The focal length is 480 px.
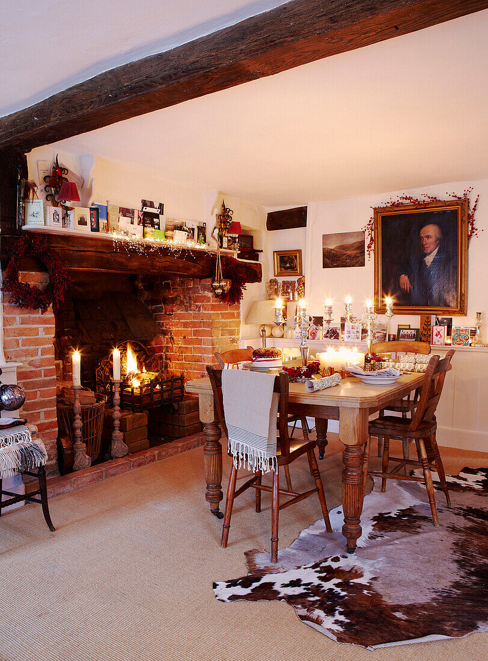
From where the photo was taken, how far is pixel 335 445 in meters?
4.50

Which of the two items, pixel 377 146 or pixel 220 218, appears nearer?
pixel 377 146

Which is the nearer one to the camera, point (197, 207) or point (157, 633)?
point (157, 633)

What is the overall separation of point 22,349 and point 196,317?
6.50 feet

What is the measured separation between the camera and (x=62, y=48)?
2.14 m

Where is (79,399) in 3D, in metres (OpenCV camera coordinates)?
(-1.27, 0.53, 3.73)

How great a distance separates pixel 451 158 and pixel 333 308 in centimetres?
193

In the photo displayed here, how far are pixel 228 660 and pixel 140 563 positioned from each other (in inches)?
31.7

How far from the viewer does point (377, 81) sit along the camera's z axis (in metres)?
2.46

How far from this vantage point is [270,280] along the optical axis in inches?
223

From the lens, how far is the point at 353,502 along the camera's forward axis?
248 cm

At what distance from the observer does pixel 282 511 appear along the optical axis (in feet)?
9.91

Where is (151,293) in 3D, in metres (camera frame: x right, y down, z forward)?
(-1.00, -0.40, 5.22)

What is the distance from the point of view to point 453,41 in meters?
2.10

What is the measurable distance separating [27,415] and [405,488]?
2662 millimetres

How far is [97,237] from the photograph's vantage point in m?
3.66

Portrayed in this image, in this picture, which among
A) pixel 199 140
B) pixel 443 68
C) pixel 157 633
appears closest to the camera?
pixel 157 633

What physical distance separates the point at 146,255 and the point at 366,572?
288 cm

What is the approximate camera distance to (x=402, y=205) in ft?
15.5

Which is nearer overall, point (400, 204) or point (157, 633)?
point (157, 633)

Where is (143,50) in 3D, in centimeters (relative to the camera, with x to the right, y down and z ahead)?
(-46, -128, 220)

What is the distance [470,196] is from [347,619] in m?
3.83

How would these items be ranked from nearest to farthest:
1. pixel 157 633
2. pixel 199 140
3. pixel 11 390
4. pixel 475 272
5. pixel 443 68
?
pixel 157 633 → pixel 443 68 → pixel 11 390 → pixel 199 140 → pixel 475 272
